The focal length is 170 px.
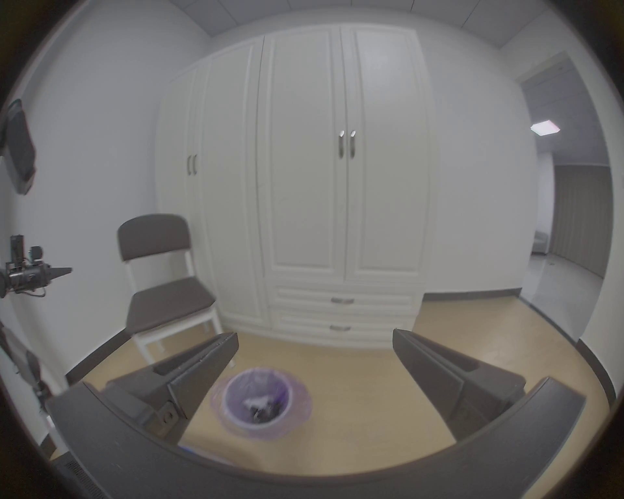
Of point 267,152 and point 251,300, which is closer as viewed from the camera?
point 267,152

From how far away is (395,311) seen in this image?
761mm

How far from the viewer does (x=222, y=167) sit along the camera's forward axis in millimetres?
718

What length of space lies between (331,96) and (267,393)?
1.195 meters

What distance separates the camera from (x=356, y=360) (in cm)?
80.0

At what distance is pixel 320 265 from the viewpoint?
771 mm

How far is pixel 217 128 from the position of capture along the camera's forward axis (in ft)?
2.182

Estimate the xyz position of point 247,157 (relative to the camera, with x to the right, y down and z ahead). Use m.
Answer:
(-0.296, -0.424, 0.686)

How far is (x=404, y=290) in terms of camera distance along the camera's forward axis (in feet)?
2.377

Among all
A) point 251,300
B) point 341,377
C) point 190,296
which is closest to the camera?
point 190,296

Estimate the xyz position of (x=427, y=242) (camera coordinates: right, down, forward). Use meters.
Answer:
(0.511, -0.031, 0.651)

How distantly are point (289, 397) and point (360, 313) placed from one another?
512 mm

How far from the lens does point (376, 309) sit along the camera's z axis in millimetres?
775

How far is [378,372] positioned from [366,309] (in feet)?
1.138

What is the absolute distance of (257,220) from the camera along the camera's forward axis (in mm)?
762

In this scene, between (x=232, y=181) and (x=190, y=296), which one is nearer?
(x=190, y=296)

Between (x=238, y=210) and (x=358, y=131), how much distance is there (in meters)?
0.644

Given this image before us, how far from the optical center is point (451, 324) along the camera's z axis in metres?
0.950

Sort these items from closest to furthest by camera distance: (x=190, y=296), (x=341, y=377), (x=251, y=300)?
1. (x=190, y=296)
2. (x=341, y=377)
3. (x=251, y=300)

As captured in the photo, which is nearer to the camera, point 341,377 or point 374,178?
point 374,178

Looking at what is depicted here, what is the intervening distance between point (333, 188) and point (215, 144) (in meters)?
0.639

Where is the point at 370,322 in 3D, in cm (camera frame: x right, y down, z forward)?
(30.7, 37.7, 80.8)

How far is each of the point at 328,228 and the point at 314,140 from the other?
37.6 centimetres
